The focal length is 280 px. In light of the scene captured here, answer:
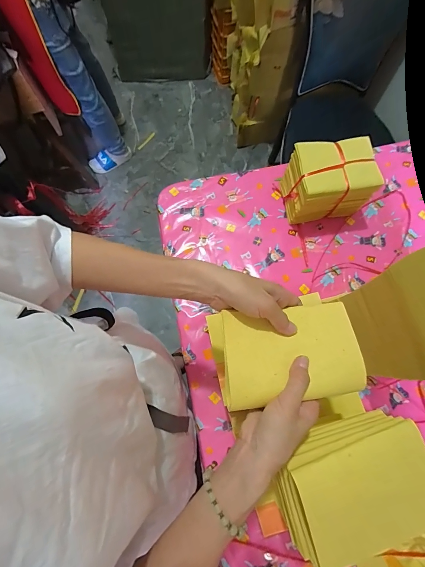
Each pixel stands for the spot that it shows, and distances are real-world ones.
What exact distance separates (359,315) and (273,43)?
1118mm

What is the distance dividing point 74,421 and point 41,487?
46 mm

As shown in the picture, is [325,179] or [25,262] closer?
[25,262]

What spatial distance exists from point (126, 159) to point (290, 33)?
3.085 ft

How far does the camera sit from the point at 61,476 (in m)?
0.192

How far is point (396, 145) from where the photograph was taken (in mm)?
733

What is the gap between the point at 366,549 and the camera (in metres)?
0.304

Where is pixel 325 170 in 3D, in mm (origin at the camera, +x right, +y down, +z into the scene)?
(229, -229, 571)

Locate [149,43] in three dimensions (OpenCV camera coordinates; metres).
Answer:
(-0.333, -1.275, 1.501)

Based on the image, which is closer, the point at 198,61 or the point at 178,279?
the point at 178,279

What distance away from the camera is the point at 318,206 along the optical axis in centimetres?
62.1

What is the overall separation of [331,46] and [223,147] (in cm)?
65.7

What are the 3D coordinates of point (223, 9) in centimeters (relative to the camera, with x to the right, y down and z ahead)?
(5.1, -123.8, 127.9)

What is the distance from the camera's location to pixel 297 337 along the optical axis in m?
0.338

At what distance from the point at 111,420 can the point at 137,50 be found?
1.915 m

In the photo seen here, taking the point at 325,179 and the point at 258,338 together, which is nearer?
the point at 258,338

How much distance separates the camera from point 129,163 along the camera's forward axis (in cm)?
154.1

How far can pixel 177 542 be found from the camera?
28.1cm

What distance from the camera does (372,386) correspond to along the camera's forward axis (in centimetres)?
59.8

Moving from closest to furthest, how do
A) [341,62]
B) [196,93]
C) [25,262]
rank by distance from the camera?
[25,262] < [341,62] < [196,93]

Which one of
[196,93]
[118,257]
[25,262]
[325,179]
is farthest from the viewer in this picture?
[196,93]

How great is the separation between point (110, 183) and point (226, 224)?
1.097 metres

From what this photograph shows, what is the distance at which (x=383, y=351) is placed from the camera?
463mm
